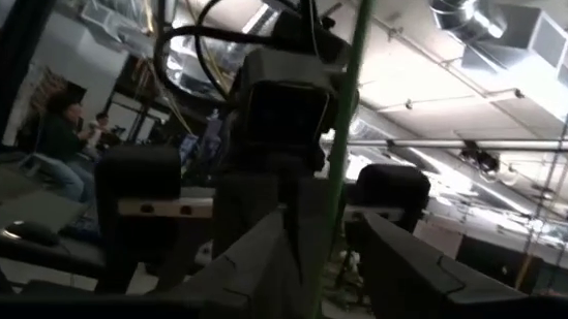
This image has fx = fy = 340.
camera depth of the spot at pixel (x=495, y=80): 262.2cm
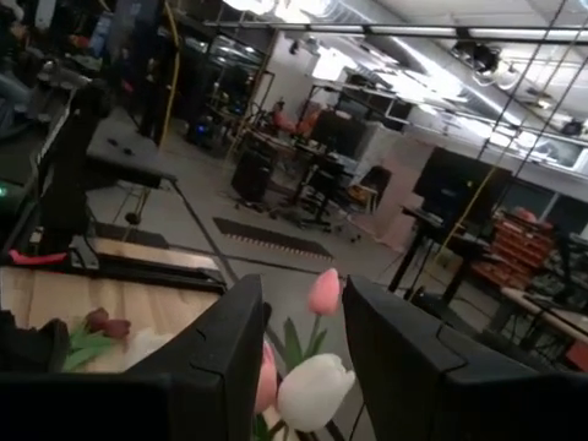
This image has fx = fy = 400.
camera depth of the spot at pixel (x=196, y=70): 571.2cm
